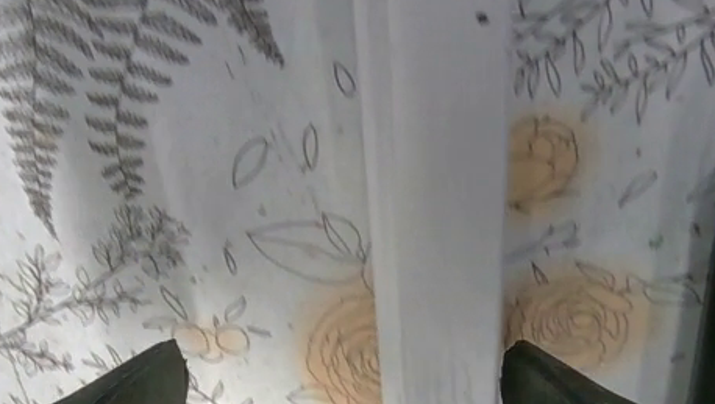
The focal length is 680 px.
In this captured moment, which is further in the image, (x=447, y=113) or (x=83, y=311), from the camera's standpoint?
(x=83, y=311)

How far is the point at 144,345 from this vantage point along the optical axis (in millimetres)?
163

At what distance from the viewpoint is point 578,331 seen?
0.149 metres

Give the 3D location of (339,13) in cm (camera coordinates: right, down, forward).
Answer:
(-0.3, -3.4, 12.6)

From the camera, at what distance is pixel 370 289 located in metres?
0.150

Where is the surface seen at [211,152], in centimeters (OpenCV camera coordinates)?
(-3.0, -1.0, 14.0)

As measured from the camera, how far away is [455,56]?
11.8 cm

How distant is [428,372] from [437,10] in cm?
7.2

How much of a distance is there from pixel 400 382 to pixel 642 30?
82 mm

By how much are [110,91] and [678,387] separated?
0.140 metres

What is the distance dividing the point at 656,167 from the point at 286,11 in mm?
76

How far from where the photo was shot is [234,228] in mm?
146

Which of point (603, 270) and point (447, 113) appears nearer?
point (447, 113)

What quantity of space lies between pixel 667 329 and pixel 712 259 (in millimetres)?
25

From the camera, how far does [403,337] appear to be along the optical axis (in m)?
0.137

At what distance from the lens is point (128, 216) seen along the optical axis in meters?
0.148

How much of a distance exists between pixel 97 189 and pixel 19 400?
72mm

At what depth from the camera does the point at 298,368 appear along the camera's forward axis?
16.1 centimetres

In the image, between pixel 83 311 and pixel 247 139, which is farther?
pixel 83 311

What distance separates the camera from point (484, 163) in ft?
0.407

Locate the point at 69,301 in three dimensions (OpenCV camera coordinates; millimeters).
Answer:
(-69, 24, 160)
